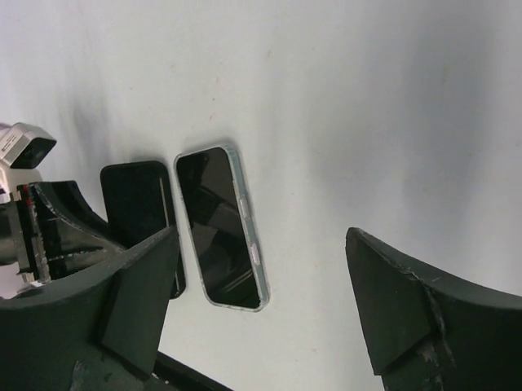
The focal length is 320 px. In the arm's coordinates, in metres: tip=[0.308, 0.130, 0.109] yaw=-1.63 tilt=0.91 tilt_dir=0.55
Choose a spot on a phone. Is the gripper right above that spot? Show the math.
Phone: at (210, 181)
Spot straight below the gripper: (342, 201)
Gap right in the image: about -0.117 m
Gap up in the image: about 0.007 m
Image right, in the arm's axes = (cos(yaw), sin(yaw)) = (cos(-1.63), sin(-1.63)) = (-0.059, -0.998)
Image up, in the arm's axes = (-sin(yaw), cos(yaw)) = (0.998, -0.059)
Move = gap right * image right + gap up * image up = -0.117 * (-0.059, -0.998) + 0.007 * (0.998, -0.059) = (0.014, 0.116) m
New position = tip + move = (0.308, 0.130) + (0.014, 0.116) = (0.322, 0.246) m
Length of the move = sqrt(0.014^2 + 0.116^2) = 0.117 m
Lined up (within 0.02 m)? 0.117 >= 0.02, so no
